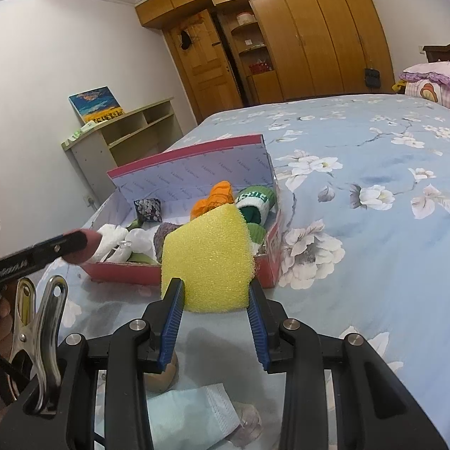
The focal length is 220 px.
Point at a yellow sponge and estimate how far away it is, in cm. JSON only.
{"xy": [208, 252], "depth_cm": 12.7}
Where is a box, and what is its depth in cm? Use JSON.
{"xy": [179, 177], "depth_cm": 33.5}
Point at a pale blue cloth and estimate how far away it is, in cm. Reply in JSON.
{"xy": [391, 275], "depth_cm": 15.1}
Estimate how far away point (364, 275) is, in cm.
16.5
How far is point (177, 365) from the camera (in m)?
0.169
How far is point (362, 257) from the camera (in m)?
0.180
